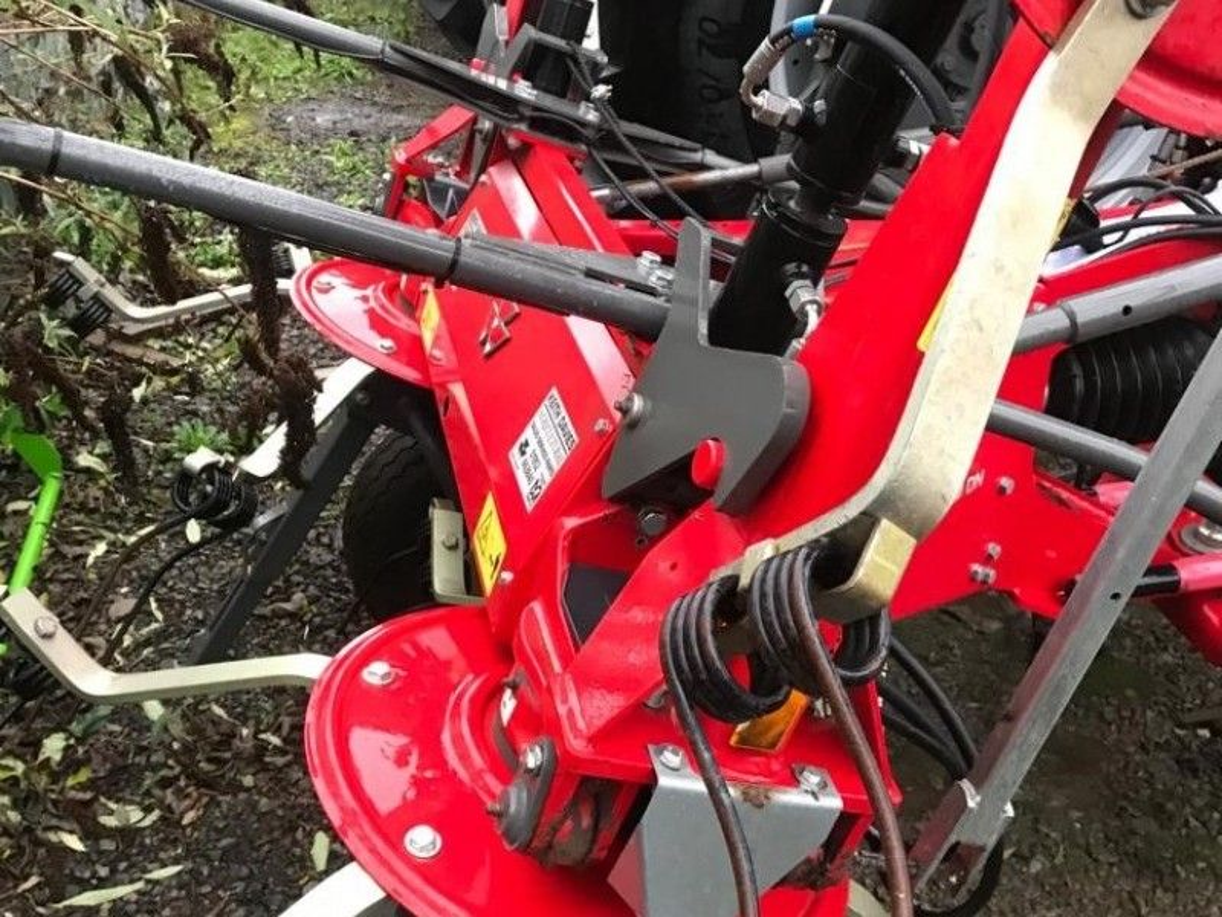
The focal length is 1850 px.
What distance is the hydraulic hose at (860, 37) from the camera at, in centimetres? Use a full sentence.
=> The camera is separated from the hydraulic hose at (860, 37) by 154.3 cm.
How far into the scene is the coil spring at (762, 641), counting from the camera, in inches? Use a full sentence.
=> The coil spring at (762, 641) sits 52.0 in from the camera.
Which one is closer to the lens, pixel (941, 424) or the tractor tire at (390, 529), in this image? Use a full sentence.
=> Pixel (941, 424) and the tractor tire at (390, 529) differ in depth, and the closer of them is pixel (941, 424).
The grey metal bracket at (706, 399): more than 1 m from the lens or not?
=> Yes
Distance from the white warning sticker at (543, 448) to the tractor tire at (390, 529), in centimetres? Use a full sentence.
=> The real-world distance between the tractor tire at (390, 529) and the white warning sticker at (543, 448) is approximately 57.7 cm.
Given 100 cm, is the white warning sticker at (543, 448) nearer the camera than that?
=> No
